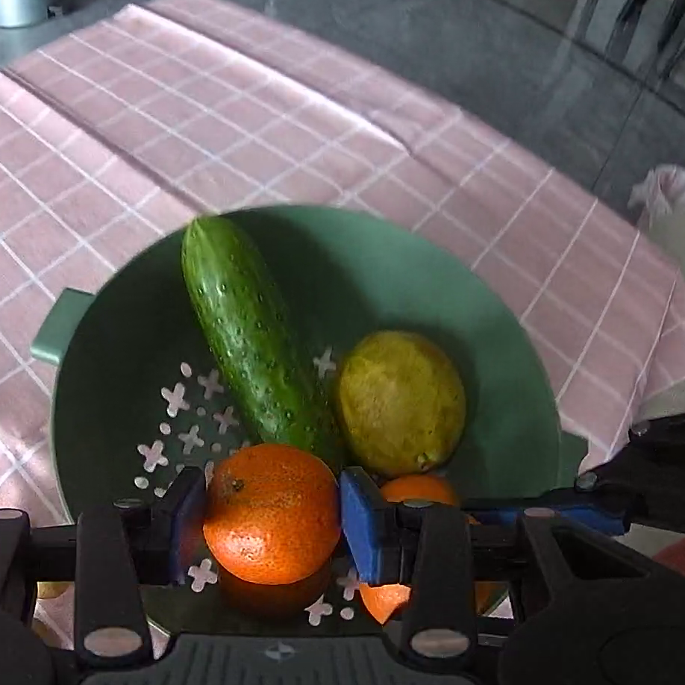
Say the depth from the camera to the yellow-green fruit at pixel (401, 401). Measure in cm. 22.6cm.
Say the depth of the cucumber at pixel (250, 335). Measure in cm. 22.1cm.
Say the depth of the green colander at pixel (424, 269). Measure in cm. 25.2cm.
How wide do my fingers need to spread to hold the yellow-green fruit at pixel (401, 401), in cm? 5.8cm.
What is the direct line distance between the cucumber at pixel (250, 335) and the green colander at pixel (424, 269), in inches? 3.6in.
